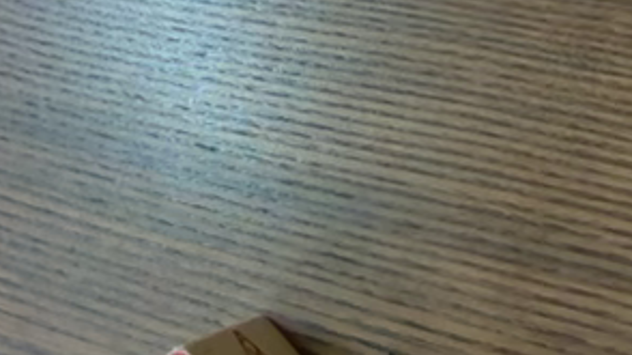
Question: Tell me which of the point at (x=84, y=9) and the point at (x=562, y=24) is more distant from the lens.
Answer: The point at (x=84, y=9)

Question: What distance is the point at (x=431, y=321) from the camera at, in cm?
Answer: 12.6 cm

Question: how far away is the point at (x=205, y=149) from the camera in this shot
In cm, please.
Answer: 14.3 cm

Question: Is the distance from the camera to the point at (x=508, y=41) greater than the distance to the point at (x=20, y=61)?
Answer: No

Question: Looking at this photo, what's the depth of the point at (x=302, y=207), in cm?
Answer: 13.6 cm

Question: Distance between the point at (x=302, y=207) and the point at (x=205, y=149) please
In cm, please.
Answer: 2.4 cm

